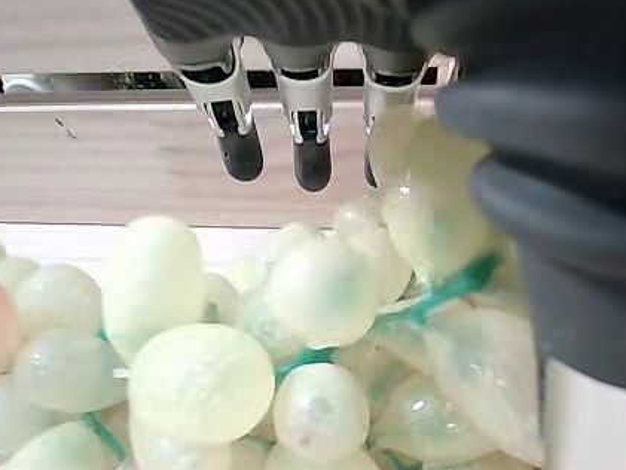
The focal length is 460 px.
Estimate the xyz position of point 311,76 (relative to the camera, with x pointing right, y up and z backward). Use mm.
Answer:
(0, 44, -137)

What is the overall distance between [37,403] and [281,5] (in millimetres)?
102

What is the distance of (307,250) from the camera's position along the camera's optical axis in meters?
0.092

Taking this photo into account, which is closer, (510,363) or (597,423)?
(597,423)

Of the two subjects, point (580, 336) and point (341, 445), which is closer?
point (580, 336)

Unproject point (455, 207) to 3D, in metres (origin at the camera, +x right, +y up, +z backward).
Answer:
(0.028, 0.005, -0.089)

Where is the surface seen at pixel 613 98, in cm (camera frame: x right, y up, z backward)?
(3.2, 1.4, -4.9)

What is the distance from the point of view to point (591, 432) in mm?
62

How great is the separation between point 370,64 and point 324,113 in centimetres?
2.8

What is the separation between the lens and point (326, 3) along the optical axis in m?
0.073

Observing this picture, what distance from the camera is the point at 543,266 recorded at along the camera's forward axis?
0.061 metres

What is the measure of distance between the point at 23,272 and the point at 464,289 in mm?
112

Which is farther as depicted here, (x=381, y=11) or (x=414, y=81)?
(x=414, y=81)

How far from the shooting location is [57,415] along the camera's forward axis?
0.370 feet

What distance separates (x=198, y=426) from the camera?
0.305 feet

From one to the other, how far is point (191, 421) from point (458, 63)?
81 millimetres

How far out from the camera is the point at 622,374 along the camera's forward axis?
0.056 metres

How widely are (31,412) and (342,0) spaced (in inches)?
4.42

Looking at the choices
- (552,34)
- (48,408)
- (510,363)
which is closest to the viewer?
(552,34)

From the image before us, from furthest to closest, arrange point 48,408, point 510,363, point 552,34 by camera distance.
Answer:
point 48,408
point 510,363
point 552,34

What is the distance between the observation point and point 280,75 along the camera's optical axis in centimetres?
13.6

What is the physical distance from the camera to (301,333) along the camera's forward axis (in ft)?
0.309
